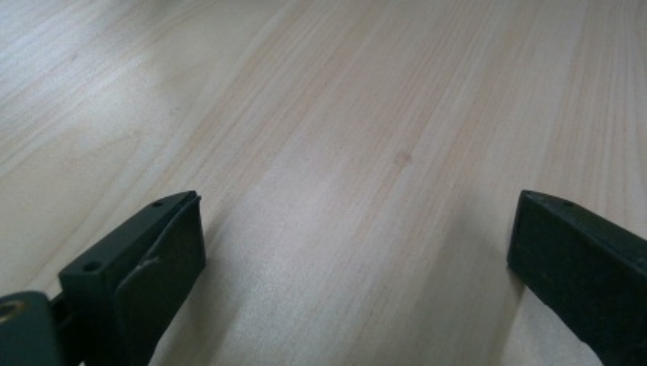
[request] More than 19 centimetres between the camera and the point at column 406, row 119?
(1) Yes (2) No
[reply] 2
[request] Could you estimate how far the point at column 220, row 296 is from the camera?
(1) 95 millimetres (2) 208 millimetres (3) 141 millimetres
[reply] 1
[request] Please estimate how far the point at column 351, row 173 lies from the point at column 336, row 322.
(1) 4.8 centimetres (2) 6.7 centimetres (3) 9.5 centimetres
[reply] 1
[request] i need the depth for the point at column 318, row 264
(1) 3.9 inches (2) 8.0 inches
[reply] 1
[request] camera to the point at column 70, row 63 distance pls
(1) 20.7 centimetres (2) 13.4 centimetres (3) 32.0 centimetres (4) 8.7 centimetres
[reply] 2
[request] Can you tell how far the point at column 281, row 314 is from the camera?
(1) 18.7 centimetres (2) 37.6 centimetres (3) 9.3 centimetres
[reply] 3
